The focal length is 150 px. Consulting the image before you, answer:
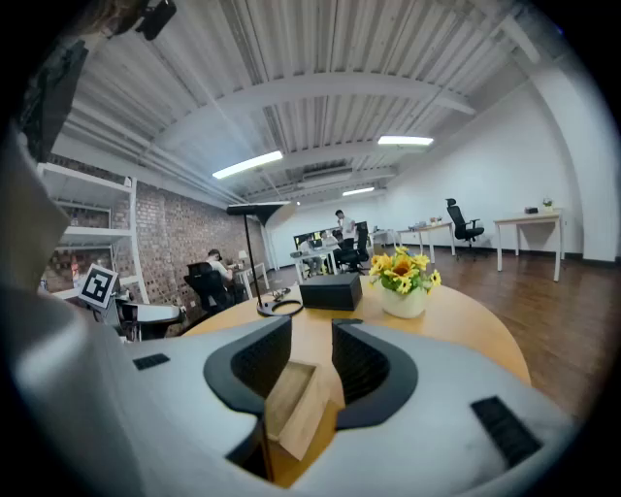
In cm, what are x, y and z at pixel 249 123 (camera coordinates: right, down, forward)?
(-97.4, -194.1, 181.7)

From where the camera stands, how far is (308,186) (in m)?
4.337

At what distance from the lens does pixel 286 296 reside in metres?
0.714

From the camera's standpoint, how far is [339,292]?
1.558 feet

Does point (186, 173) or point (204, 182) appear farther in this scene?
point (204, 182)

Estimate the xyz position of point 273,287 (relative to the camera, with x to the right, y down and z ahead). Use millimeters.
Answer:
(-1056, 1139, 3885)

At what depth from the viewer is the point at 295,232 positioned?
5830mm

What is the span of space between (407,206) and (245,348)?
212.93 inches

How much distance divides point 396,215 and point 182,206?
20.444ft

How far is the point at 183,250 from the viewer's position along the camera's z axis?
2.205 m

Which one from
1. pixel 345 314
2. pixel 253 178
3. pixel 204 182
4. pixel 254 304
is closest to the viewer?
pixel 345 314

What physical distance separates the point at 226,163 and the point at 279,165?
115.3cm

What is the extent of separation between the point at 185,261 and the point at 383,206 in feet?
21.390

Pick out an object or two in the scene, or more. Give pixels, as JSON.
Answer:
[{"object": "box", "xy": [291, 409]}]

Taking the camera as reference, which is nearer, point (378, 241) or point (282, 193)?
point (282, 193)

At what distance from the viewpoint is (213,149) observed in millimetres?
2096

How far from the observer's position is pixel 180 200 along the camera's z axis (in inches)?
88.86

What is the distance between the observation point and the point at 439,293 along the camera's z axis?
15.37 inches
